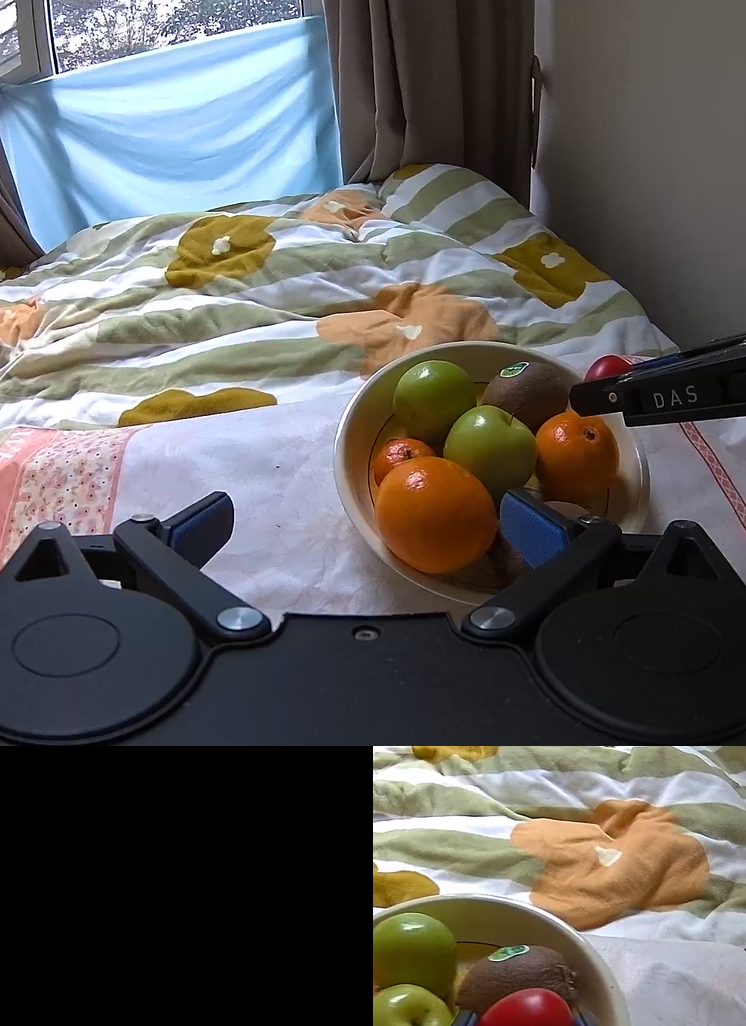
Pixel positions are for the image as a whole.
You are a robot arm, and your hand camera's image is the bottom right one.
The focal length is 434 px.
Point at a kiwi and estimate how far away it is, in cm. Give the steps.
Location: (516, 972)
Edges: (458, 985), (574, 972)
Apparent size = sqrt((574 - 458)**2 + (985 - 972)**2) = 117 px
True size ~ 6.1 cm
Distance = focal length * true size / apparent size = 434 * 6.1 / 117 = 22.6 cm
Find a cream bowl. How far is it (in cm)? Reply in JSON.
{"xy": [609, 980], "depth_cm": 21.8}
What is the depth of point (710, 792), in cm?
61.3
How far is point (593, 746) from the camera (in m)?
0.710
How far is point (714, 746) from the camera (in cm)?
77.8
